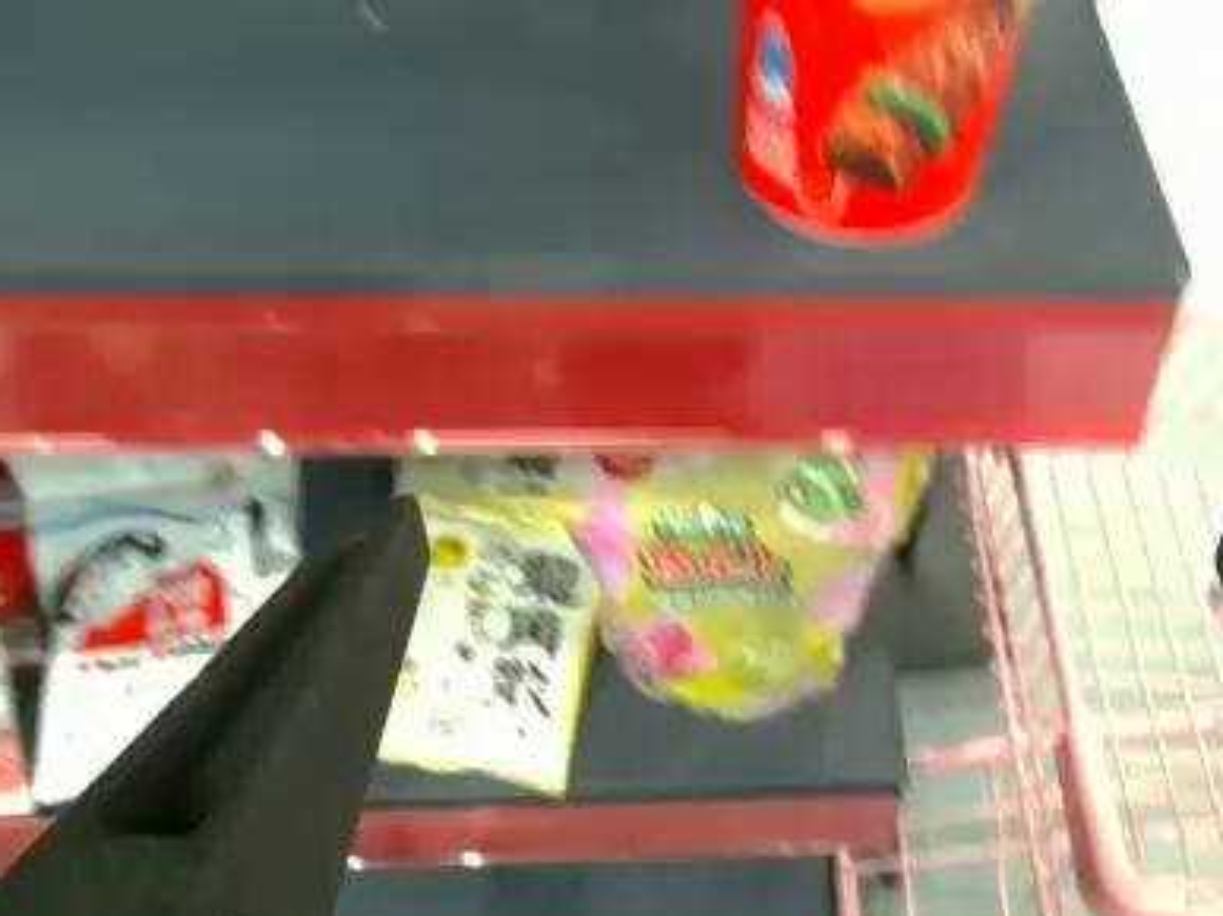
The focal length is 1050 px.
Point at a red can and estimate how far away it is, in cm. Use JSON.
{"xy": [873, 74], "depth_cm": 22.2}
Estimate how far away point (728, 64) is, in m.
0.298
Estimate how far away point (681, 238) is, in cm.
25.8
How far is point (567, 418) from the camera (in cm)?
26.8
